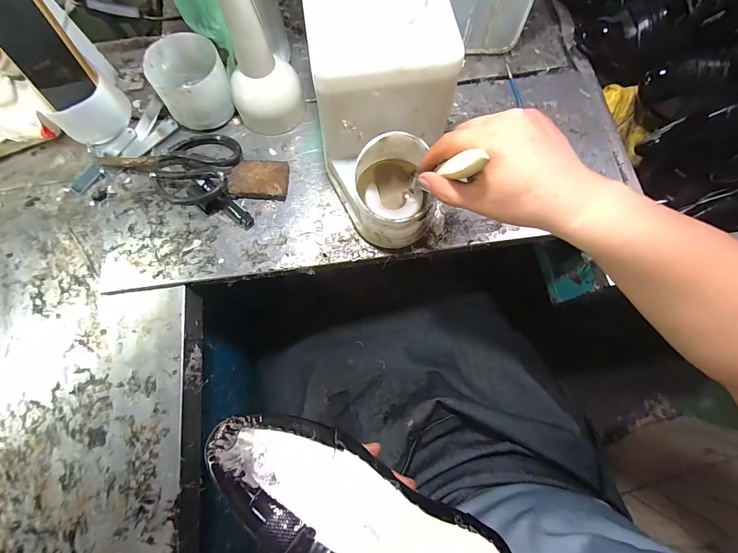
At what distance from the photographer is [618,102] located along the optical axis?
0.481 m

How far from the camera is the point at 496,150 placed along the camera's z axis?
0.227 metres

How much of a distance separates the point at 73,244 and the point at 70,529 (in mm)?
309

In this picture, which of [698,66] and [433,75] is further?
[698,66]

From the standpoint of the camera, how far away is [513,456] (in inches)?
16.30

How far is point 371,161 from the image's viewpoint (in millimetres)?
348

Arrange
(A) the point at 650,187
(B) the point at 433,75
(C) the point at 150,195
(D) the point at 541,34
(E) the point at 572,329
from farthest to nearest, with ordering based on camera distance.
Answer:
(E) the point at 572,329 > (A) the point at 650,187 > (D) the point at 541,34 > (C) the point at 150,195 > (B) the point at 433,75

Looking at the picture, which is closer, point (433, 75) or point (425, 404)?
point (433, 75)

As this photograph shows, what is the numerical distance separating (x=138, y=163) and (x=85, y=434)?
1.040 ft

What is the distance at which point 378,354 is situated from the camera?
1.822 feet

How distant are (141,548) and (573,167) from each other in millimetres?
513

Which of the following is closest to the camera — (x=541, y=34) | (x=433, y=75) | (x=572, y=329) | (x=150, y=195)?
(x=433, y=75)

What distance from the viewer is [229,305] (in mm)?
555

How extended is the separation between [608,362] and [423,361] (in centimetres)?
84.4

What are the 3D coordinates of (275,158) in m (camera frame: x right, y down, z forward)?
(-0.123, -0.155, 0.418)

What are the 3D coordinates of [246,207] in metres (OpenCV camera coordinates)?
(-0.153, -0.086, 0.397)

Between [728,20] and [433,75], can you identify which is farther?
[728,20]

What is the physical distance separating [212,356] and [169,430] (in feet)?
0.638

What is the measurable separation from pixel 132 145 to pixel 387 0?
0.375 meters

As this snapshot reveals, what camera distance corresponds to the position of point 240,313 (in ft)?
1.856

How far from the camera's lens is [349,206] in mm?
382

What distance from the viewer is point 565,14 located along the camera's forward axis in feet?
1.603

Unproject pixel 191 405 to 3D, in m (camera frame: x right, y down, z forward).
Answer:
(-0.200, 0.146, 0.359)
